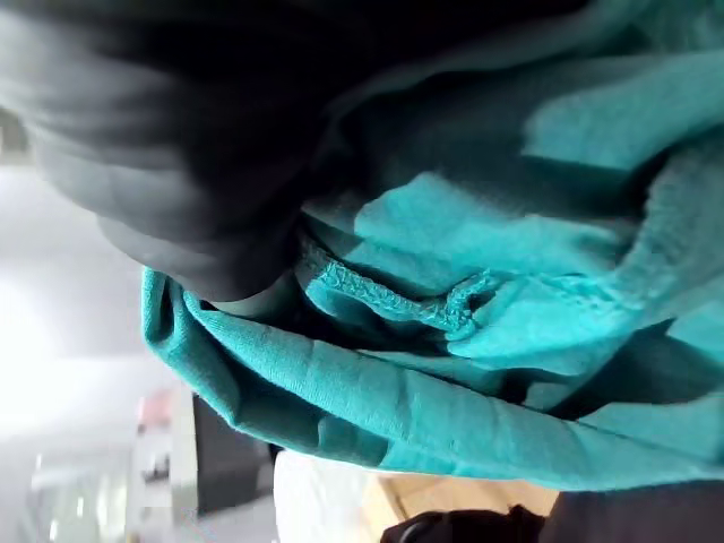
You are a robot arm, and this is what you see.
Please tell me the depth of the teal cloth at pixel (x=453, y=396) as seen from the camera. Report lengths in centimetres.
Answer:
9.2 cm
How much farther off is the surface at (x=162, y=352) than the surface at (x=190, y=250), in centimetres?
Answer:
2.1 cm
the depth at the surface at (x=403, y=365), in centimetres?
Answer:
9.5 cm
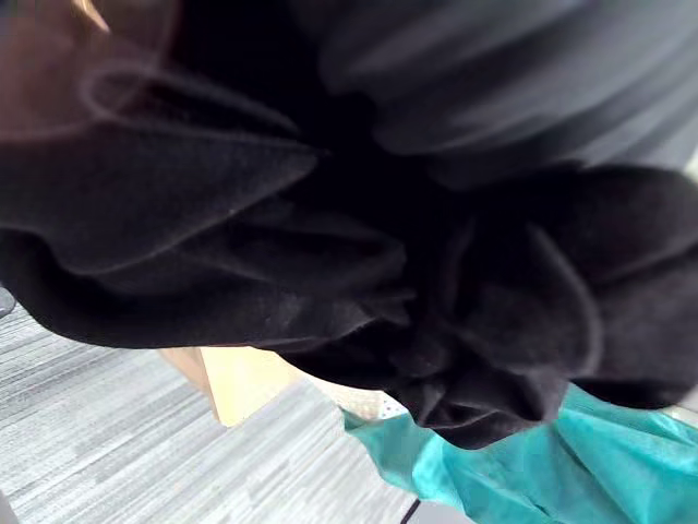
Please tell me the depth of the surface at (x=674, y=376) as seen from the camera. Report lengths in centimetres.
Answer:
6.1 cm
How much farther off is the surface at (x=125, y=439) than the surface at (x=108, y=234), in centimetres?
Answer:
63.8 cm
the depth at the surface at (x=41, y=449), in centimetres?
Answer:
59.4 cm
